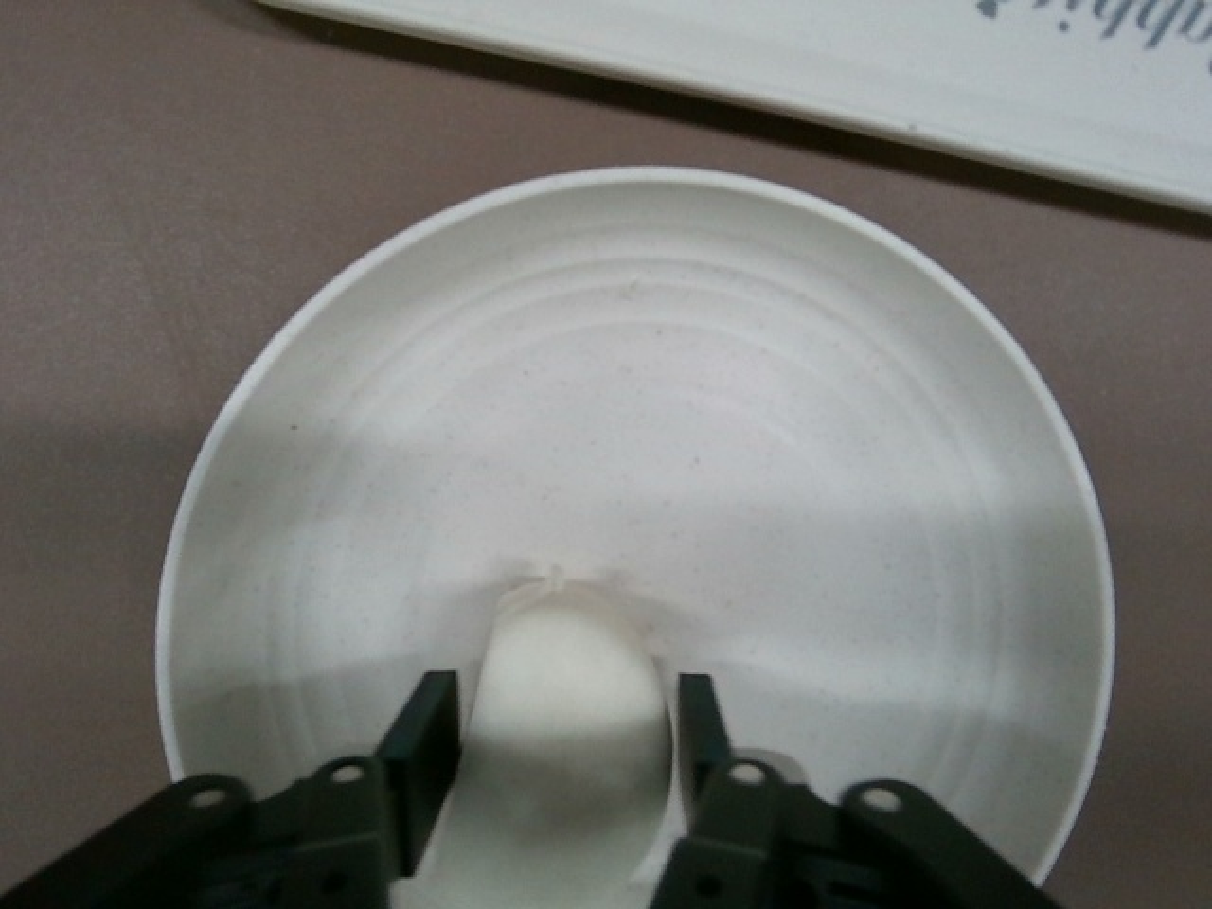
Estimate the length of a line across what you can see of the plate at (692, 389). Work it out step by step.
Actual span ~ 18.7 cm
Edges: (200, 452), (1104, 549)
Span in pixels = sqrt((1104 - 200)**2 + (549 - 452)**2) = 909 px
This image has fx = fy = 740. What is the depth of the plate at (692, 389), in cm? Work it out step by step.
Depth = focal length * actual span / span in pixels = 740 * 18.7 / 909 = 15.2 cm
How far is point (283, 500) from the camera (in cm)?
15.6
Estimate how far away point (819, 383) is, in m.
0.17
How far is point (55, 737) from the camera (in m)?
0.16
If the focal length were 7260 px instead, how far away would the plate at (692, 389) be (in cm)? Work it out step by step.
Depth = focal length * actual span / span in pixels = 7260 * 18.7 / 909 = 149.4 cm
